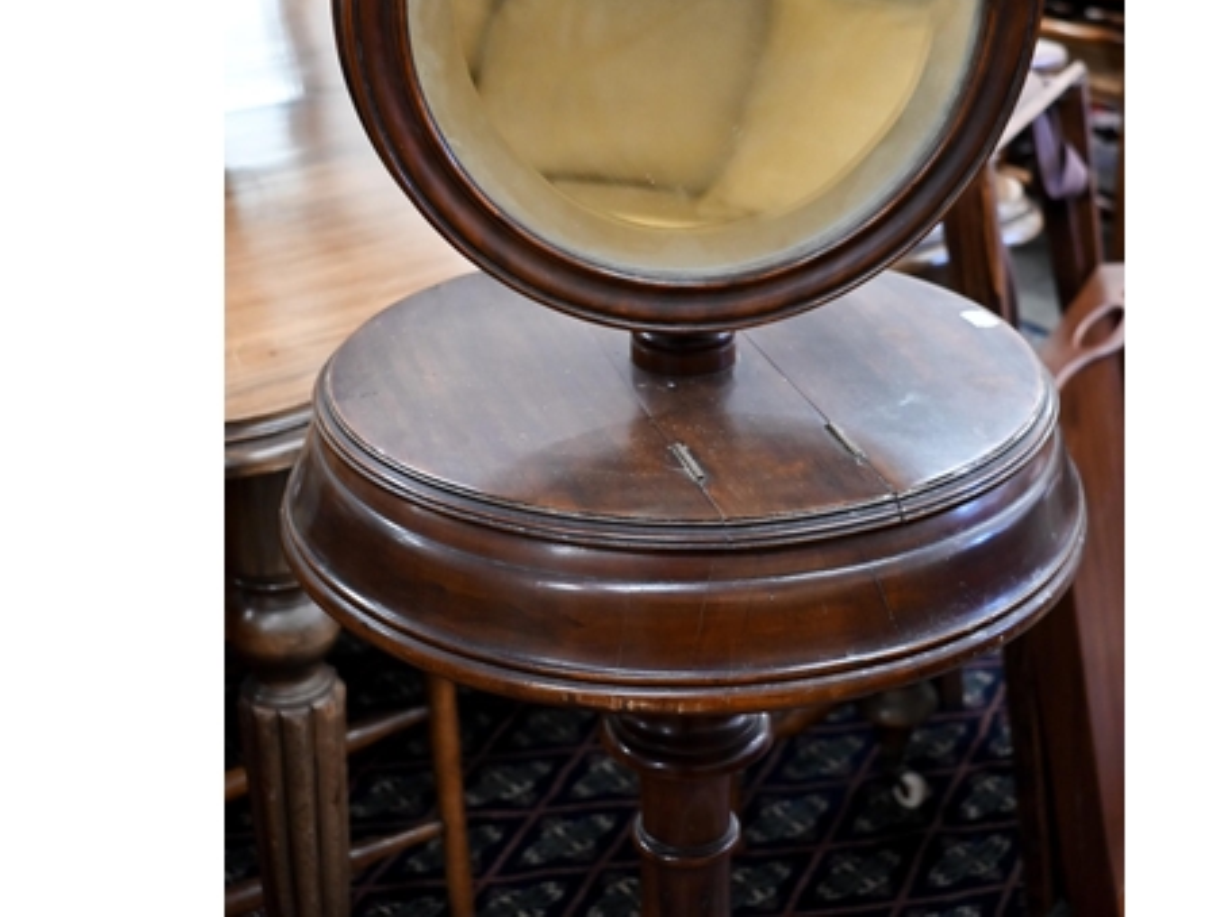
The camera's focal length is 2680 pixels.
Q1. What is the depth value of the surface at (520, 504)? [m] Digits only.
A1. 1.31

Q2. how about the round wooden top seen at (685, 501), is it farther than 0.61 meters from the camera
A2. Yes.

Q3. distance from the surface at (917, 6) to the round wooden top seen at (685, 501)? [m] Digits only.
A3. 0.28

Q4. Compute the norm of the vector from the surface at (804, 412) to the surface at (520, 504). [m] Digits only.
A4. 0.17

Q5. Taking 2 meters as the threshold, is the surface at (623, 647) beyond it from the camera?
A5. No.

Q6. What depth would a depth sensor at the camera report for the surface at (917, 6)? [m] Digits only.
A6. 1.36

